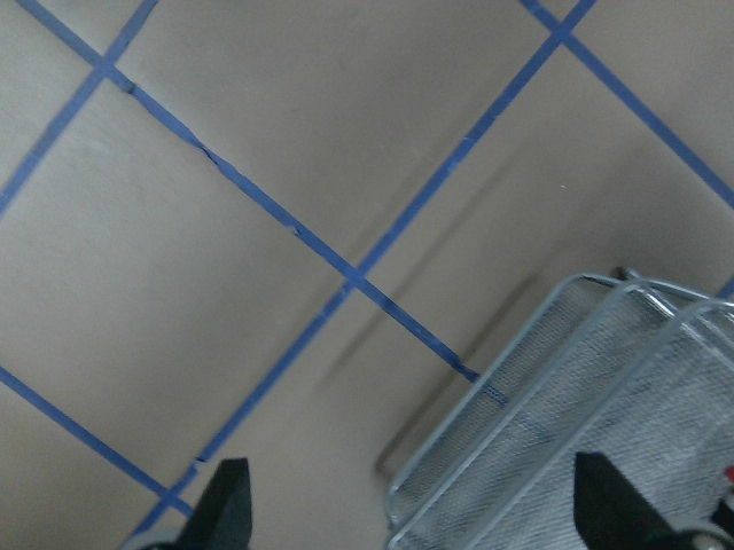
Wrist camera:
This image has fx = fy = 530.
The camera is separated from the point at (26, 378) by 42.0 cm.
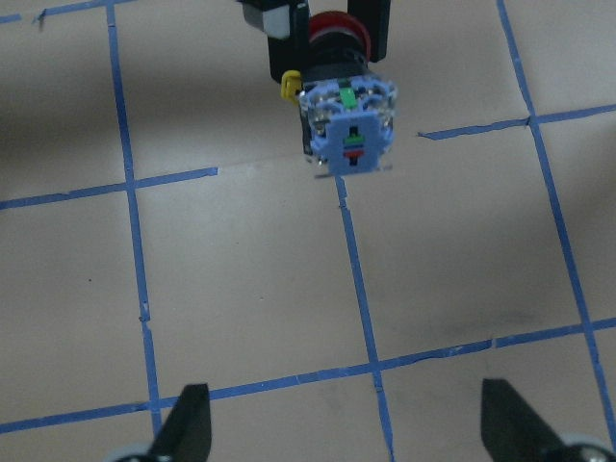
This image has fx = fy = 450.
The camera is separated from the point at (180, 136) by 52.6 cm.
